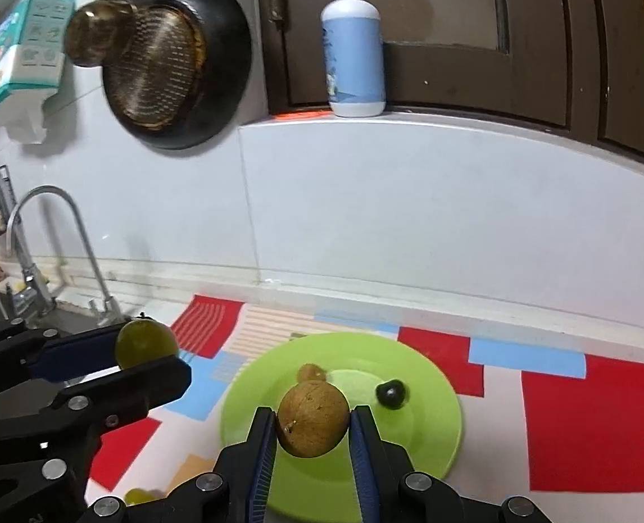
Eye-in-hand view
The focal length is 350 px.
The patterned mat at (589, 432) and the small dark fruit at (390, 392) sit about 22.6 centimeters from each other.
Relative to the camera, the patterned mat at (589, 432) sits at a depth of 24.5 centimeters.
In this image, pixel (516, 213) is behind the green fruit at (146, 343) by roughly 19.4 centimeters.
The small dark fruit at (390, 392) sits 29.6 centimeters from the camera.
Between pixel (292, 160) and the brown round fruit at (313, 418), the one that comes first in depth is the brown round fruit at (313, 418).
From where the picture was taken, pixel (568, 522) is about 17.0 centimeters away.
